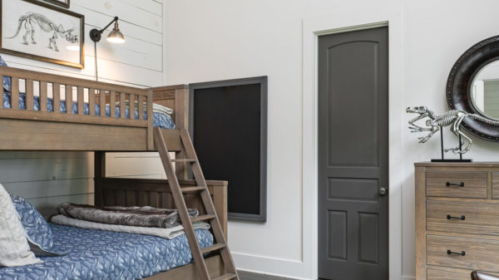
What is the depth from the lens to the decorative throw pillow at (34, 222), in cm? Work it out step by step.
Edge pixels: (17, 195), (51, 256)
Actual size parallel to the image plane ≈ 37.8 cm
Apparent size = √((51 − 17)² + (256 − 195)²) = 70 px
Focal length ≈ 460 px
Distance from the camera = focal length × actual size ÷ apparent size = 460 × 37.8 ÷ 70 = 248.4 cm
